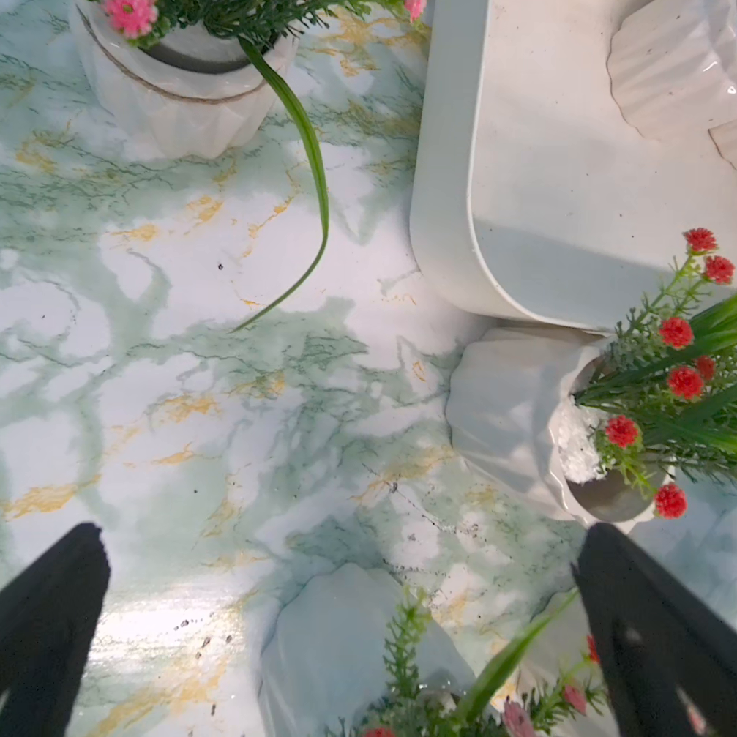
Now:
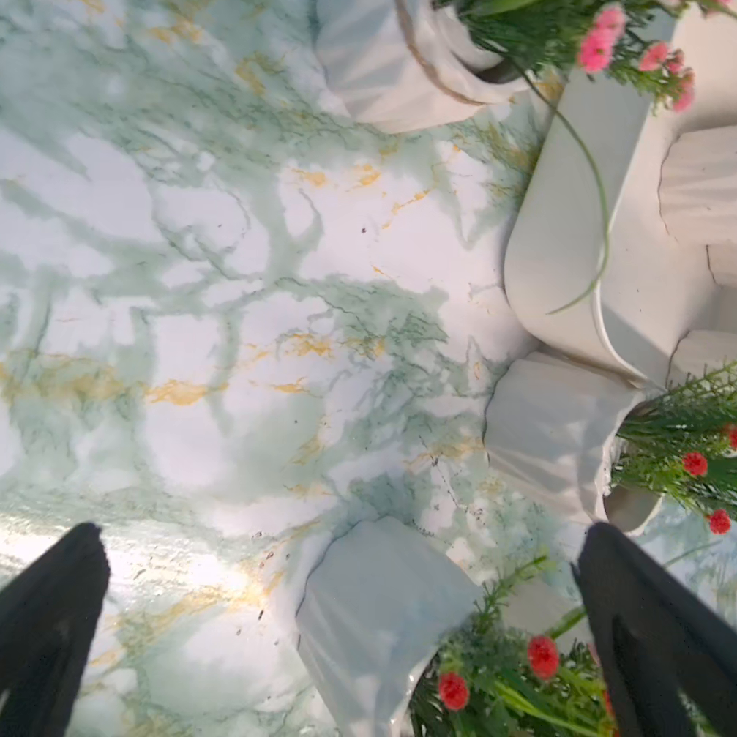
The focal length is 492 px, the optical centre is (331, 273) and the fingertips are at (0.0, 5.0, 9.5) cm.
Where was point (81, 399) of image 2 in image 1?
out of view
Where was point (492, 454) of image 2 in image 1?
[465, 459]
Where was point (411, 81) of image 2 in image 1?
[150, 104]
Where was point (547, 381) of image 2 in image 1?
[493, 362]
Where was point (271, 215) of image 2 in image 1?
[101, 287]
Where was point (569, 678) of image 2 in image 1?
out of view
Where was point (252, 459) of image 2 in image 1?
[153, 545]
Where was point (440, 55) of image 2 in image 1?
[142, 68]
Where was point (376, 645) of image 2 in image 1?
out of view
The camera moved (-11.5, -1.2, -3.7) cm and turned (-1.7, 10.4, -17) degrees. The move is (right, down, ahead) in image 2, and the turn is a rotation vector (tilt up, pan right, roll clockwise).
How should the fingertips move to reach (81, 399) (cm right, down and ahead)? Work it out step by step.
Same point in image 1: out of view, so can't triangulate
Depth by eye ≈ 20.9 cm
Right of the camera ≈ -10.7 cm
Down from the camera ≈ 5.0 cm
From the fingertips = (right, down, depth) − fingertips = (-10.7, 5.0, 20.9) − (0.0, 5.0, 9.5) = (-10.7, 0.0, 11.4) cm
Would the fingertips close on that exact spot? no
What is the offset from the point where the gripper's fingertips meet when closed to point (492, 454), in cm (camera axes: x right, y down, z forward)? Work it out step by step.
Same point in image 1: (465, 459)
Lens distortion: small
With the camera's turn undone = (465, 459) rotated by (1.7, -10.4, 17) degrees = (318, 456)
Parallax in x = 318 − 492 = -174 px
Pixels from centre = 318 − 331 = -13 px
Depth = (focal length × move right − pixels from centre × move ahead) / parallax = (492 × (-11.5) − (-13) × (-3.7)) / (-174) = (-5658 − 48.1) / (-174) = -5706.1 / (-174) = 32.8 cm
Right of the camera ≈ 10.7 cm
Down from the camera ≈ 11.3 cm
From the fingertips = (right, down, depth) − fingertips = (10.7, 11.3, 32.8) − (0.0, 5.0, 9.5) = (10.7, 6.3, 23.3) cm
Would the fingertips close on that exact spot? no
